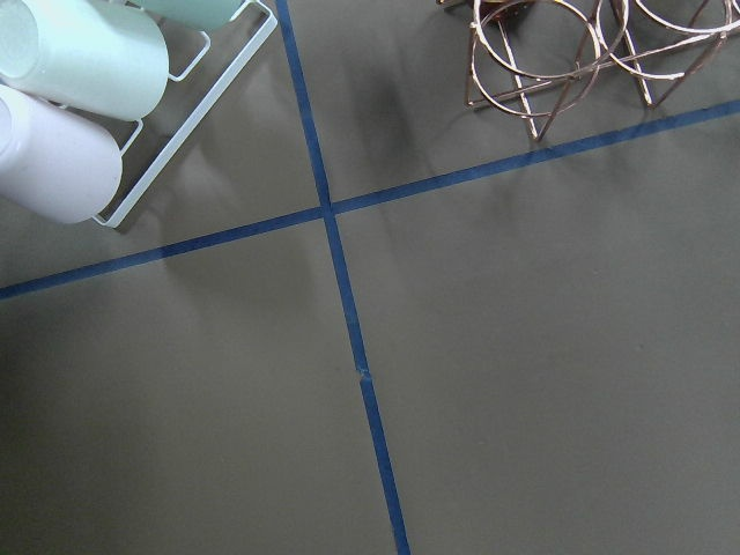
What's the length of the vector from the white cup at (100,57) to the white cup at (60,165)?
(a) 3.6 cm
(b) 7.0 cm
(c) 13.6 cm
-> b
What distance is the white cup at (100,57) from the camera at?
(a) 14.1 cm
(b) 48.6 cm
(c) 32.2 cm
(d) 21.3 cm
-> c
